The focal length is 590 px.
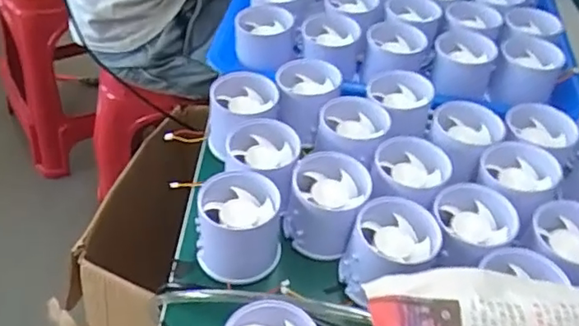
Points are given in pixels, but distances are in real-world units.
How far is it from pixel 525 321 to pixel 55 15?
119.0 centimetres

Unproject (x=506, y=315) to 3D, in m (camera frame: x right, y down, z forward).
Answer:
(0.096, 0.068, 0.260)

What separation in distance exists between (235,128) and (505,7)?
0.313 m

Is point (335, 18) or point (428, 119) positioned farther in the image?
point (335, 18)

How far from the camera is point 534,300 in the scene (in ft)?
0.872

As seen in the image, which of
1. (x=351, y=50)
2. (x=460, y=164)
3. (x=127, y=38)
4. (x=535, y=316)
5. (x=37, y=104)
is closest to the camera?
(x=535, y=316)

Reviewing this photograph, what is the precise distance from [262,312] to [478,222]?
15.7 centimetres

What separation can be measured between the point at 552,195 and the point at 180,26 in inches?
26.11

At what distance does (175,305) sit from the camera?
0.359 meters

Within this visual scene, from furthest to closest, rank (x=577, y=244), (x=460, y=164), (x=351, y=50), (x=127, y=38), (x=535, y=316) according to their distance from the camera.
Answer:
(x=127, y=38)
(x=351, y=50)
(x=460, y=164)
(x=577, y=244)
(x=535, y=316)

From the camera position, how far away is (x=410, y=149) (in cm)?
42.1

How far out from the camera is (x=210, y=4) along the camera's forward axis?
89.7 centimetres

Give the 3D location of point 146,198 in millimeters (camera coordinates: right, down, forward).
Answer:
(-225, 56, 925)

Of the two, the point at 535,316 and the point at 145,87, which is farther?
the point at 145,87

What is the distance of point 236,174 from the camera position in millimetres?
385

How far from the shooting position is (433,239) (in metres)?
0.361

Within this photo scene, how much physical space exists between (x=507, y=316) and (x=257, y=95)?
0.885 feet

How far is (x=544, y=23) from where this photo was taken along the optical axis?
1.852 ft

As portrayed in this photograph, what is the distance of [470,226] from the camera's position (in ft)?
1.238

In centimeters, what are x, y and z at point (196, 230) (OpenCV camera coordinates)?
(-6.2, 4.5, 39.0)

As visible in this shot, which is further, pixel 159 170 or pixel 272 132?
pixel 159 170

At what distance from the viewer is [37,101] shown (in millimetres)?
1373

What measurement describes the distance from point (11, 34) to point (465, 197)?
4.002ft
